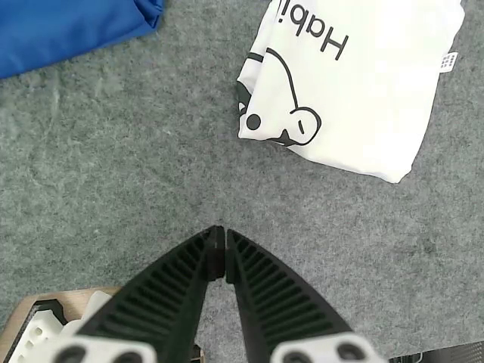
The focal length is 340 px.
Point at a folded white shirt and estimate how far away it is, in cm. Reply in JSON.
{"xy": [355, 84], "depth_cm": 24.5}
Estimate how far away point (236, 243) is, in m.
0.13
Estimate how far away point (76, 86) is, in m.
0.23
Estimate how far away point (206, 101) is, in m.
0.25
